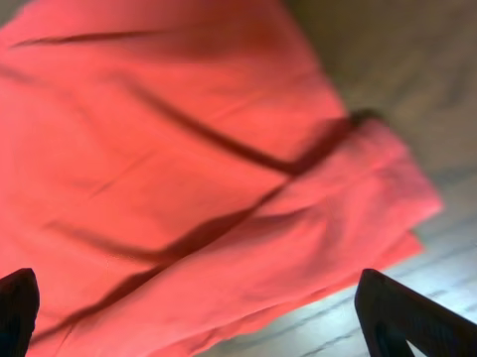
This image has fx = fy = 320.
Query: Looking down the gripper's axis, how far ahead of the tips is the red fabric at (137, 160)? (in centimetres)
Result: About 16.7 cm, forward only.
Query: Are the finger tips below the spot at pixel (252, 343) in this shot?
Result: No.
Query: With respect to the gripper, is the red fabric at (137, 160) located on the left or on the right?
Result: It's left for the red fabric at (137, 160).
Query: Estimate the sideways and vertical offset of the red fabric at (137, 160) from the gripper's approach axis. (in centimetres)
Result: It's 4.7 cm left and 2.3 cm down.
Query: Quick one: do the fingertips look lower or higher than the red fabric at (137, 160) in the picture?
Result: The fingertips are lower in the picture.
